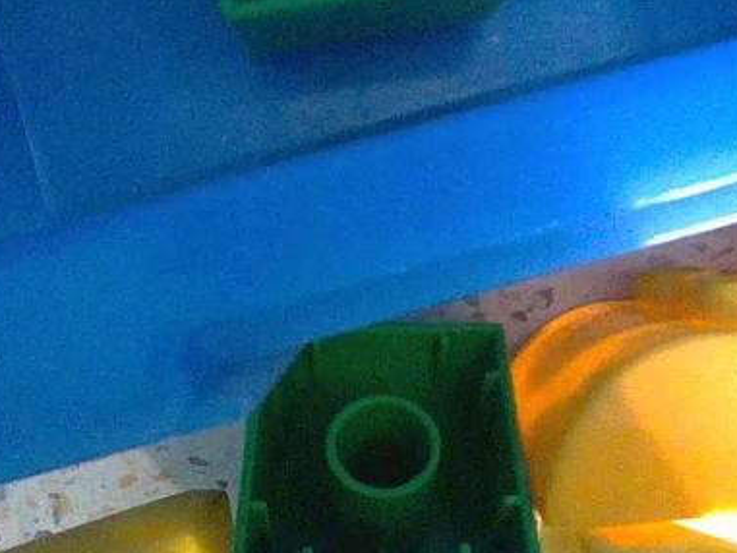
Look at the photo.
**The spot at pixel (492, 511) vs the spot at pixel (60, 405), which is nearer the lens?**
spot at pixel (60, 405)

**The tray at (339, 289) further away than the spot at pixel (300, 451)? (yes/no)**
No

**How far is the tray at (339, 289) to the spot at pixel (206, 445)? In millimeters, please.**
65

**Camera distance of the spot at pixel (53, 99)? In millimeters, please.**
97

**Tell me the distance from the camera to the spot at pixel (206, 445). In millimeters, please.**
106

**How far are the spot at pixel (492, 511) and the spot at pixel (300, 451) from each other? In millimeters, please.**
27

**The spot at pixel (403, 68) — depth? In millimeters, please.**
98

